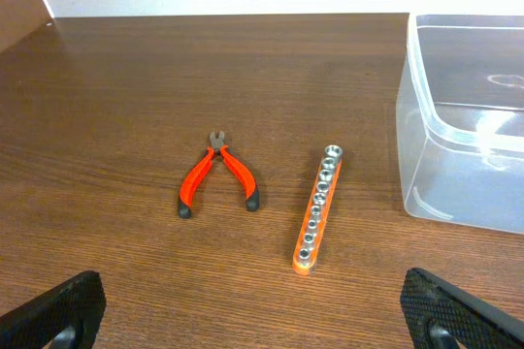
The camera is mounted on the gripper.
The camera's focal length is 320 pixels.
To get the pliers at (218, 149) sliding toward the orange socket rail at (303, 267), which side of it do I hit, right or left, camera view?
(A) right
(B) left
B
Which way should I push the pliers at (218, 149) to get it farther from the orange socket rail at (303, 267): left or right, from the camera's view?
(A) left
(B) right
A
